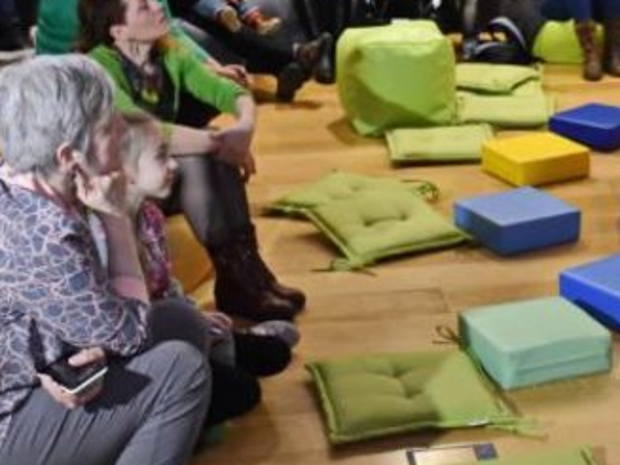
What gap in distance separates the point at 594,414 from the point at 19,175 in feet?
4.87

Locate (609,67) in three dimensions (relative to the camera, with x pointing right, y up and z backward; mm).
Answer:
(1360, 750, -6552)

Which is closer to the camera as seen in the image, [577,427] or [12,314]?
[12,314]

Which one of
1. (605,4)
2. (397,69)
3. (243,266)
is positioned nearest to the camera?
(243,266)

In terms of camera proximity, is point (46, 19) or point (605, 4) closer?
point (46, 19)

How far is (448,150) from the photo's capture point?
17.1ft

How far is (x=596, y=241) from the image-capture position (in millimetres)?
4425

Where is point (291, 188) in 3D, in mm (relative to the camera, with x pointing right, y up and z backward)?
(-61, 149, -5036)

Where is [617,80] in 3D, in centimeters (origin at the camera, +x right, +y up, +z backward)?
(137, 68, -644)

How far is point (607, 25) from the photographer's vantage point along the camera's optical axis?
6542 mm

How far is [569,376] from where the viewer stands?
11.5 feet

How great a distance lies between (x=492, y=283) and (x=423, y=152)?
120 centimetres

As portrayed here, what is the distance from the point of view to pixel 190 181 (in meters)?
3.83

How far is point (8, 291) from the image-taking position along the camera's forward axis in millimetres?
2484

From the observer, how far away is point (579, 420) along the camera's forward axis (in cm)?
331

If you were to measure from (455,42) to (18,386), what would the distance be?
4691 millimetres

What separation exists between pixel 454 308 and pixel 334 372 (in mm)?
572

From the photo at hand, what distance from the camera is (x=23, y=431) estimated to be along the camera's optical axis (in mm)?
2549

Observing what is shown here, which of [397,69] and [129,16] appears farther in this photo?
[397,69]

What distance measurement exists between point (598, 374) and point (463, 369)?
1.11 ft

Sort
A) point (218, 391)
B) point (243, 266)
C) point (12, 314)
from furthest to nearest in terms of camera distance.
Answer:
point (243, 266), point (218, 391), point (12, 314)

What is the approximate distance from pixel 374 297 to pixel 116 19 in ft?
3.33

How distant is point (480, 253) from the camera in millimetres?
4324
